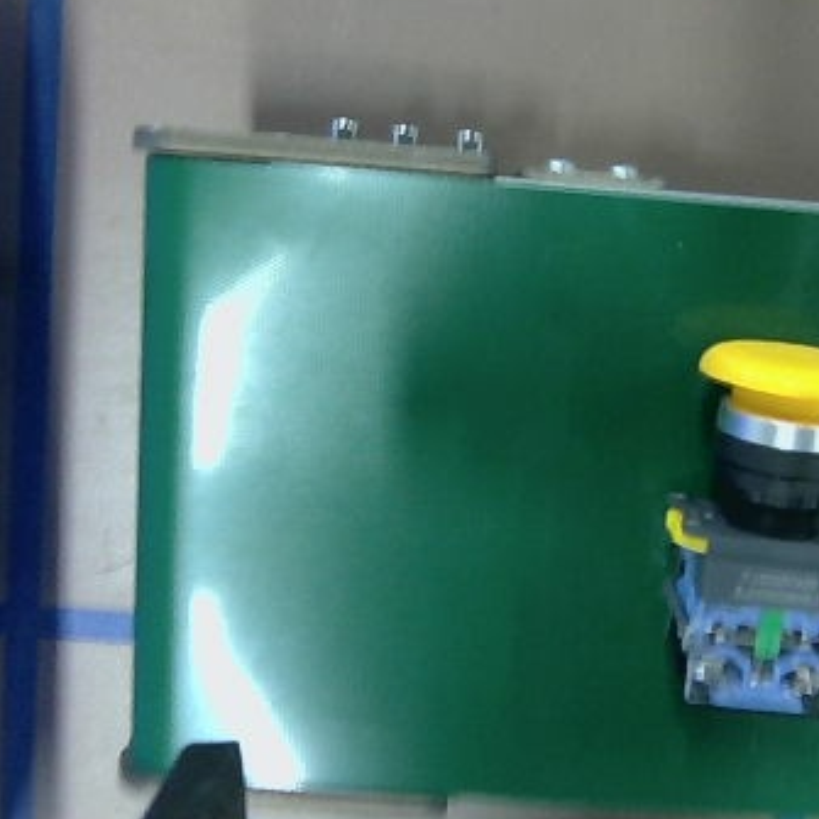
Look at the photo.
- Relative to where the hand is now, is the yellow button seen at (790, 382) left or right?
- right
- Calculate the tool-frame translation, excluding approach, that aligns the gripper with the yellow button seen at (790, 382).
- right 49 mm; up 41 mm
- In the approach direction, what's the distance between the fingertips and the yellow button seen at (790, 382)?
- 97 mm
